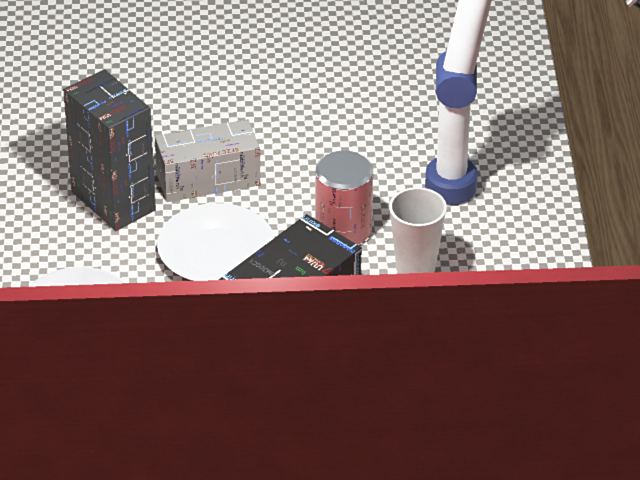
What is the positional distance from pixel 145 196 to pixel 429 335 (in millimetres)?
798

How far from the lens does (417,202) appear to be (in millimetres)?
3333

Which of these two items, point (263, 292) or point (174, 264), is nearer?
point (263, 292)

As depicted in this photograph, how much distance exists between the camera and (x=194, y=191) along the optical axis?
136.13 inches

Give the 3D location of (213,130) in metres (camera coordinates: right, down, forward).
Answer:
(-0.140, -0.144, 3.463)

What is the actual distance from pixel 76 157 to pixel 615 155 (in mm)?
1631

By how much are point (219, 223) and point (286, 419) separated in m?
0.675

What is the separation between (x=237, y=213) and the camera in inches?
134.70

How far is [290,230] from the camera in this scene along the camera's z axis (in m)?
3.325

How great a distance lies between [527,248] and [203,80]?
0.547m

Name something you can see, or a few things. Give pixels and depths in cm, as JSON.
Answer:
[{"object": "plate", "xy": [211, 240], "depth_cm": 339.9}, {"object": "can", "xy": [345, 194], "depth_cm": 332.7}]

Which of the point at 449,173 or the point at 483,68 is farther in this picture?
the point at 483,68

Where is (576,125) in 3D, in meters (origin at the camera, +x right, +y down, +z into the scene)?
(0.474, -0.212, 4.861)

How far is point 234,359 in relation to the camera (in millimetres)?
2719

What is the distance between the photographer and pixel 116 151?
3.329m

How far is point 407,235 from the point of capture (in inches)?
129.45

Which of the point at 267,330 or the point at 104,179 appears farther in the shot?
the point at 104,179

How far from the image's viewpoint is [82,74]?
3.652 metres
